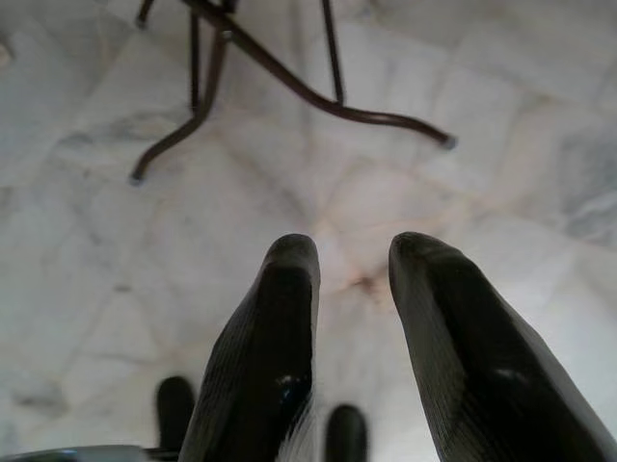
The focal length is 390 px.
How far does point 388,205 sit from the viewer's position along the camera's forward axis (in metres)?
0.724

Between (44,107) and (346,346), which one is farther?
(44,107)

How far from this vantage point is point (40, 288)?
0.806 m

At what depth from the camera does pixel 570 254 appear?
662mm

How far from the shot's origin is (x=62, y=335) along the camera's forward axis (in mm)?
769

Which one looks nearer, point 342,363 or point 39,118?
point 342,363

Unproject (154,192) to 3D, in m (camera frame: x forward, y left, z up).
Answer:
(0.822, 0.327, 0.074)

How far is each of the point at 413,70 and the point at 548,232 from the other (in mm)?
420

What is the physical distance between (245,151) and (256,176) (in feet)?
0.213

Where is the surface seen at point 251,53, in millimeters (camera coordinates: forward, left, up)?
(503, 76, 227)

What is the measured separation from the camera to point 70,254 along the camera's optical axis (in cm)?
81.4

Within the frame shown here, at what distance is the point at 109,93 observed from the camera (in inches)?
35.18

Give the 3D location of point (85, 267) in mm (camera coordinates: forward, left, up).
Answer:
(801, 463, -80)

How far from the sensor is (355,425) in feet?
2.016

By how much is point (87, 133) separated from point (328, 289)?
0.651 meters

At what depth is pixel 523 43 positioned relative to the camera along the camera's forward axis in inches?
32.59

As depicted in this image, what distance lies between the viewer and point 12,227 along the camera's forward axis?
0.849 meters

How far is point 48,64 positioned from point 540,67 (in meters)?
1.129

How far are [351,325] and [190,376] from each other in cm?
29.6

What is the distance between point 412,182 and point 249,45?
15.40 inches
